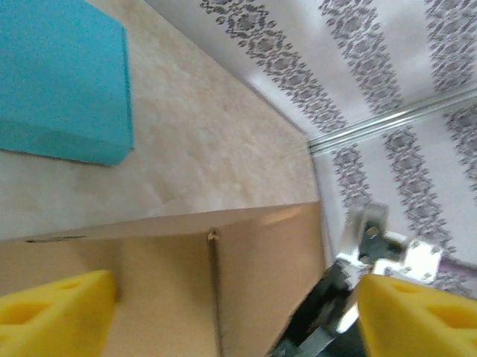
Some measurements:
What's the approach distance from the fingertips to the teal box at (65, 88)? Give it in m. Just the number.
0.149
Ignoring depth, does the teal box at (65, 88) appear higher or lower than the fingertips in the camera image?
higher
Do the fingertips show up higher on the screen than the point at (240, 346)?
yes
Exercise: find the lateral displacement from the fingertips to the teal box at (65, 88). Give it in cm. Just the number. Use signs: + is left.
+12.4
